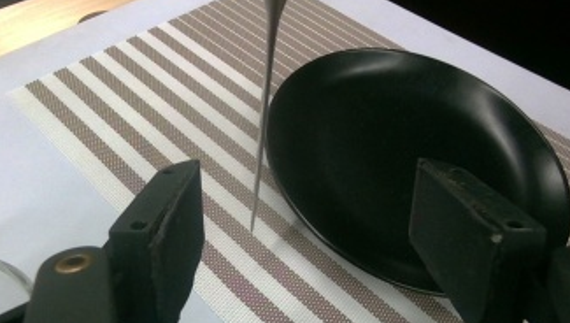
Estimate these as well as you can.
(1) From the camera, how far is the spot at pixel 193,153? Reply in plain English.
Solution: Relative to the camera, the spot at pixel 193,153 sits at a depth of 268 millimetres.
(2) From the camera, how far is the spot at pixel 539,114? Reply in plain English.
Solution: Relative to the camera, the spot at pixel 539,114 sits at a depth of 346 millimetres.
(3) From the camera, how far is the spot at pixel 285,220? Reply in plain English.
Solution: Relative to the camera, the spot at pixel 285,220 sits at a depth of 247 millimetres.
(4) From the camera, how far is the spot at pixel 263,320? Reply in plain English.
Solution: Relative to the camera, the spot at pixel 263,320 sits at a depth of 208 millimetres.
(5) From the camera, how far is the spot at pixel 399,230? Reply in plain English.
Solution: Relative to the camera, the spot at pixel 399,230 sits at a depth of 246 millimetres.
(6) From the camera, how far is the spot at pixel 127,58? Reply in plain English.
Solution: Relative to the camera, the spot at pixel 127,58 sits at a depth of 318 millimetres.
